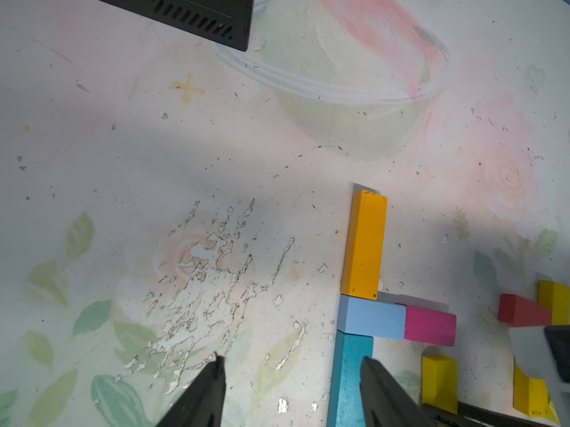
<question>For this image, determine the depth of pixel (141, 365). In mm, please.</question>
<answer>171</answer>
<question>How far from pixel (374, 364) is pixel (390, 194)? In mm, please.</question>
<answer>186</answer>
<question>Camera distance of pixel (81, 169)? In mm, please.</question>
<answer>178</answer>
